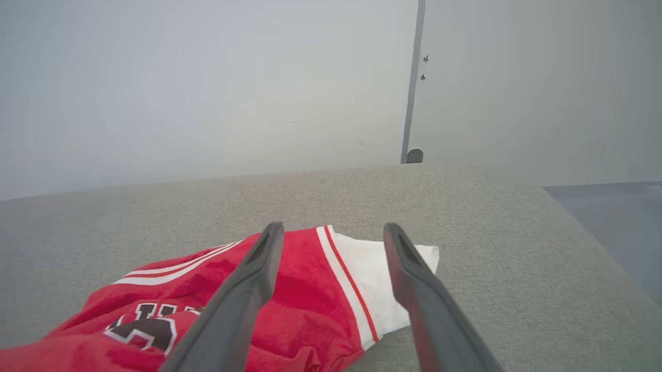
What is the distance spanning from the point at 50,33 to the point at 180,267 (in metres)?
0.559

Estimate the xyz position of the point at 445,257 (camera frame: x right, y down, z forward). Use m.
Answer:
(0.126, 0.079, 0.281)

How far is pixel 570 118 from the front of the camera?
654 millimetres

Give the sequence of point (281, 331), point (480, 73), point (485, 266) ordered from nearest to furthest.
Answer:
1. point (281, 331)
2. point (485, 266)
3. point (480, 73)

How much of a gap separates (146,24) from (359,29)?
38.8 cm

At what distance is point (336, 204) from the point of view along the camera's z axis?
1.175ft

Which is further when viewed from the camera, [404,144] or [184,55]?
[404,144]

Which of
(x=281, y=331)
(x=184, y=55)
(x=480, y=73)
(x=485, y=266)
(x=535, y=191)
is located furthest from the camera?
(x=480, y=73)

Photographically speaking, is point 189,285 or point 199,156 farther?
point 199,156

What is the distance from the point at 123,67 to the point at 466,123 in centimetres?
77.1

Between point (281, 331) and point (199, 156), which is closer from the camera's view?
point (281, 331)

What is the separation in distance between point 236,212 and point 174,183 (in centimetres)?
17.3

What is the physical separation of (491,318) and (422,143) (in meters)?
0.518

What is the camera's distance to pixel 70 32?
0.449 m

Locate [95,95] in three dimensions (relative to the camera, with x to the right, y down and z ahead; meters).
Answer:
(-0.486, -0.186, 0.518)

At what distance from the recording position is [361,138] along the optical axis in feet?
2.005

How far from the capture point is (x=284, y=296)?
8.81 inches

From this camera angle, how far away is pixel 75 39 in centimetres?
45.7

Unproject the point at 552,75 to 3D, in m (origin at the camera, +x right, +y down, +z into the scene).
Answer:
(0.523, -0.258, 0.590)

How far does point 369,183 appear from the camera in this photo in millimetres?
401

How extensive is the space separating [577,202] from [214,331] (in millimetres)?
1132

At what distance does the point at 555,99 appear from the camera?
623 mm

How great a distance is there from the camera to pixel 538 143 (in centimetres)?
69.5
